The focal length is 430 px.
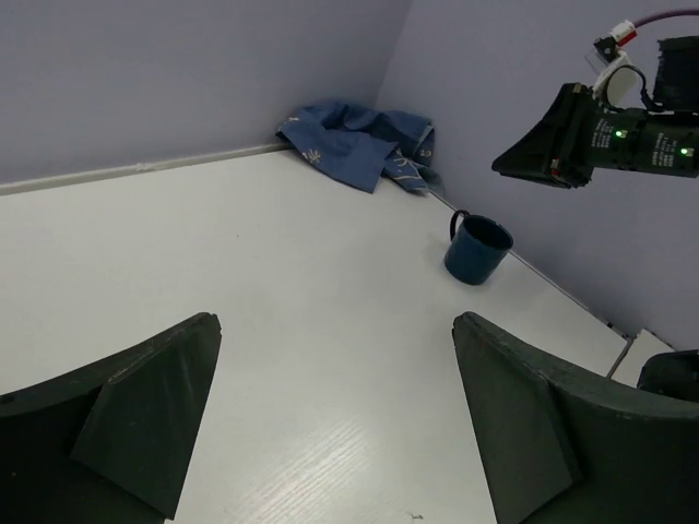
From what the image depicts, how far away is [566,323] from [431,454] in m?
0.389

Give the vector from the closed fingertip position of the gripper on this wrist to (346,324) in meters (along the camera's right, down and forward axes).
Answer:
(-0.002, 0.058, 0.417)

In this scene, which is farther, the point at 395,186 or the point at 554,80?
the point at 395,186

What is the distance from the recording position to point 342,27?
0.804 meters

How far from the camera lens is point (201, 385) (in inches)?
5.15

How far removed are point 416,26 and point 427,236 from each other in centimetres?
45.9

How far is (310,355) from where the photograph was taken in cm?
51.3

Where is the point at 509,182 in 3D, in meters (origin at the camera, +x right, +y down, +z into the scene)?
(0.314, -0.171, 0.853)

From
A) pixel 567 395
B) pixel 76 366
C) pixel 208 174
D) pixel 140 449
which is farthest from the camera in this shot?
pixel 208 174

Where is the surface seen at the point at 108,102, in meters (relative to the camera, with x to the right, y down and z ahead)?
(-0.350, -0.239, 0.607)

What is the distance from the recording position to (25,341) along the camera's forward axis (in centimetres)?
41.8

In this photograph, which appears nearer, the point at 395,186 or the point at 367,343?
the point at 367,343

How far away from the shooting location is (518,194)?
2.781 feet

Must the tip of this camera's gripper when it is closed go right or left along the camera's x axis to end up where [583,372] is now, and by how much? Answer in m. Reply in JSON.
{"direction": "right", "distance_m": 0.053}

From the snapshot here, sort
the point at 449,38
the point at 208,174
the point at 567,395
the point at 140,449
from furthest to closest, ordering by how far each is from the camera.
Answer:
the point at 449,38, the point at 208,174, the point at 140,449, the point at 567,395

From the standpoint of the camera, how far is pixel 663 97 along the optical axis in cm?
37.7

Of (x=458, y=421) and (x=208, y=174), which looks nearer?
(x=458, y=421)

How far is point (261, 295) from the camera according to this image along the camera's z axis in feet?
1.822

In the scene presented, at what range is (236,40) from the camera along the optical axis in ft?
2.223

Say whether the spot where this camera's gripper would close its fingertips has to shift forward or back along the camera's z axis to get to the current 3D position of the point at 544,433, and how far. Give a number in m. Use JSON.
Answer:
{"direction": "back", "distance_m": 0.071}

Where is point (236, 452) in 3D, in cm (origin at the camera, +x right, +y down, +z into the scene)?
(-11.1, 17.6, 40.6)

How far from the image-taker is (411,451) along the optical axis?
1.524 feet

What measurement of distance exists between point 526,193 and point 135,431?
858mm

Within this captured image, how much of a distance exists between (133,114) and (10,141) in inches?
6.36

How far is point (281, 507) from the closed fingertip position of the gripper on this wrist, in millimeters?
314

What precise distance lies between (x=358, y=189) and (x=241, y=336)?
43.1 centimetres

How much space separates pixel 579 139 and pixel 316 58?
55.0 centimetres
